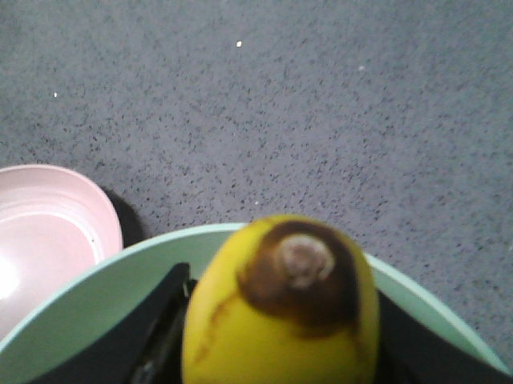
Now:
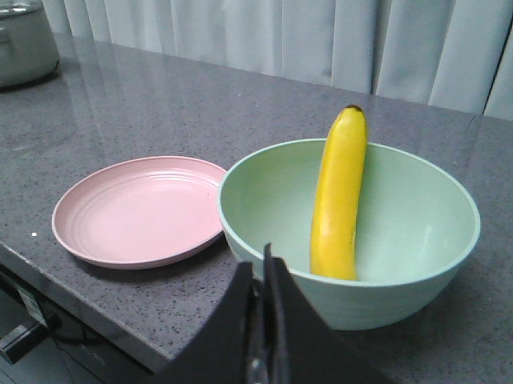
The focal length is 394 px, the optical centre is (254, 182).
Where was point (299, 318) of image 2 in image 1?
on the gripper
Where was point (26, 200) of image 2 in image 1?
out of view
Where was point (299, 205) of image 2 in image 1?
hidden
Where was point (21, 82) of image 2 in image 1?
out of view
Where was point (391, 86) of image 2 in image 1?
out of view
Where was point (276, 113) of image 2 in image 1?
[250, 17]
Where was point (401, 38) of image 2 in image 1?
out of view
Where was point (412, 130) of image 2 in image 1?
[489, 43]
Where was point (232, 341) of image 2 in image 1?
on the gripper
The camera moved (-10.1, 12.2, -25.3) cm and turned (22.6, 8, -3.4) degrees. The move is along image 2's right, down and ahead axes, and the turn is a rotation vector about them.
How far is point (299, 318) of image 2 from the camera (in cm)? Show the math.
Same point in image 1: it moves with the camera, so can't triangulate
Depth ≈ 8.1 cm
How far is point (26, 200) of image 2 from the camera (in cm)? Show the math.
Same point in image 1: out of view, so can't triangulate
Depth ≈ 48.4 cm
